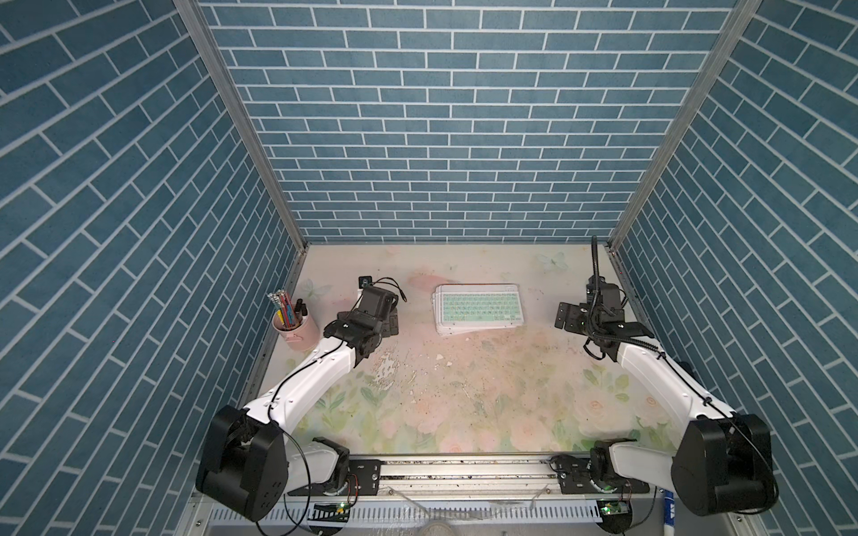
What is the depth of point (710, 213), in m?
0.82
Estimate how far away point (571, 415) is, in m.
0.85
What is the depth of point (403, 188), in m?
1.09
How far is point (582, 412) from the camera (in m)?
0.85
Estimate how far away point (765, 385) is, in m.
0.69
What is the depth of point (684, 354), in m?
0.92
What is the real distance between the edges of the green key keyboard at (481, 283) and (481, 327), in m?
0.15
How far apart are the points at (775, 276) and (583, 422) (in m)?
0.52
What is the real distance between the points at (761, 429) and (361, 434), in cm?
75.5
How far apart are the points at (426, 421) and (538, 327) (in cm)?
43.5
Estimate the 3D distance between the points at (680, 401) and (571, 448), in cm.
41.3
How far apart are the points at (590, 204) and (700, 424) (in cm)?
86.0
